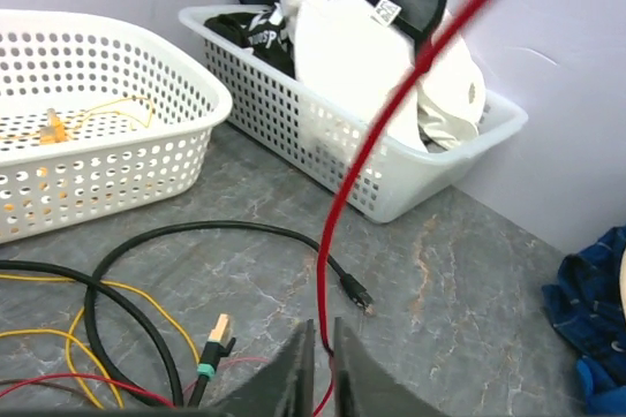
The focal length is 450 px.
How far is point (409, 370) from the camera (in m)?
0.340
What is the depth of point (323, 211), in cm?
46.1
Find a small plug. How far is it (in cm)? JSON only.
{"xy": [352, 286], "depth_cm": 37.8}
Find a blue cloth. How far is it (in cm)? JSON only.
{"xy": [582, 303], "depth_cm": 40.7}
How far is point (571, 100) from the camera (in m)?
0.499
